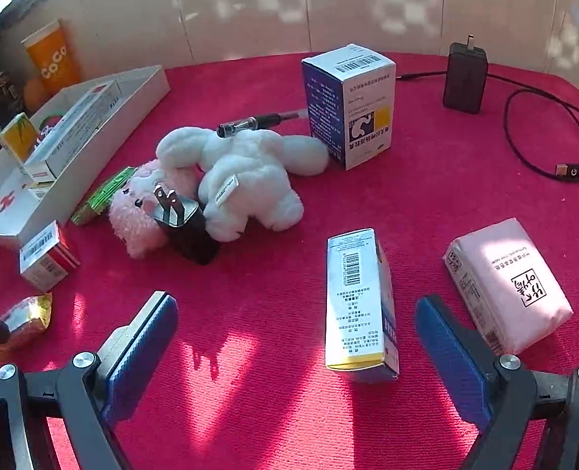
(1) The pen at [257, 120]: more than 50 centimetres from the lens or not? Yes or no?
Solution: No.
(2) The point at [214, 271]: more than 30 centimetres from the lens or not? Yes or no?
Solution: No.
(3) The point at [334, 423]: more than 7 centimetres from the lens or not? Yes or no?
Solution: Yes.
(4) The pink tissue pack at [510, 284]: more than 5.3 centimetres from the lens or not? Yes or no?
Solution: Yes.
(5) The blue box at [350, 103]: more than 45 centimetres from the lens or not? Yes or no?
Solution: No.
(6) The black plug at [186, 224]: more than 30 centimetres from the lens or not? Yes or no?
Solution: No.
